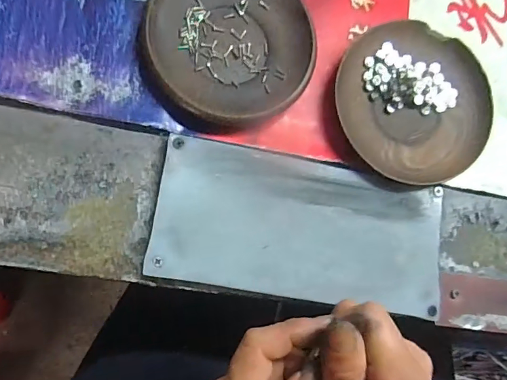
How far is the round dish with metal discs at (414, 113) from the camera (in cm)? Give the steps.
Opposite edges: (412, 19), (412, 185)
Actual size ≈ 11.8 cm
Size in the image = 185 − 19 = 166 px
Focal length ≈ 430 px
Depth = focal length × actual size ÷ size in the image = 430 × 11.8 ÷ 166 = 30.6 cm
